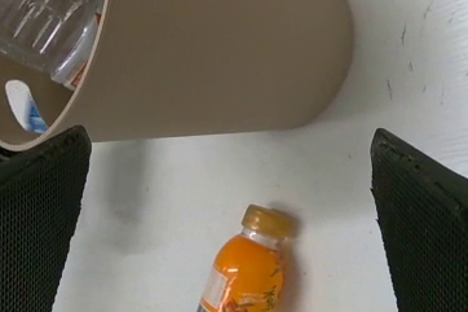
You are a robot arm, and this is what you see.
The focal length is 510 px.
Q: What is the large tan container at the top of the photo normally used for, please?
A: Holding rubbish or other items
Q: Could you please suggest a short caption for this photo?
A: Gripper above a bottle beside a bin
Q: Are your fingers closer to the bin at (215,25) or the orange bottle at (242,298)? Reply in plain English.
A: The bin.
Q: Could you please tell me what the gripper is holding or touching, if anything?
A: The gripper does not appear to be holding anything.
